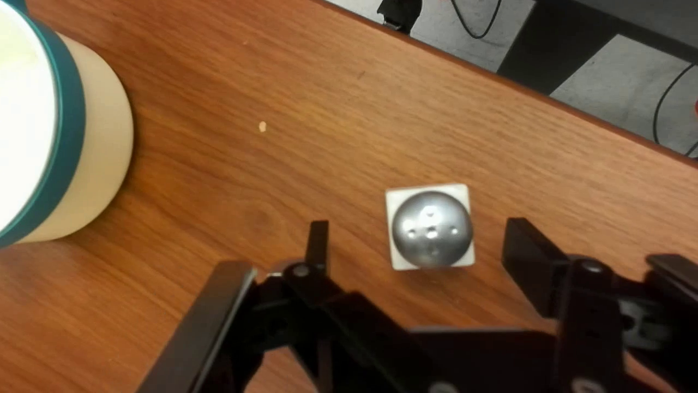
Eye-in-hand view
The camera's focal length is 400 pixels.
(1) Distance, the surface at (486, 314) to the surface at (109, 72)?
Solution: 24.0 cm
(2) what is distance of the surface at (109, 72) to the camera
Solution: 22.4 cm
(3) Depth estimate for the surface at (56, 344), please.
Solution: 24.5 cm
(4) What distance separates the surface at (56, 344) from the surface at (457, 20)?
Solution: 103.6 cm
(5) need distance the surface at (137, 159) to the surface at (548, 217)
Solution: 23.0 cm
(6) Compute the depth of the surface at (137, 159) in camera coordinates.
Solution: 23.9 cm
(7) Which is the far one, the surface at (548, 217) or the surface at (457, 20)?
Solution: The surface at (457, 20)
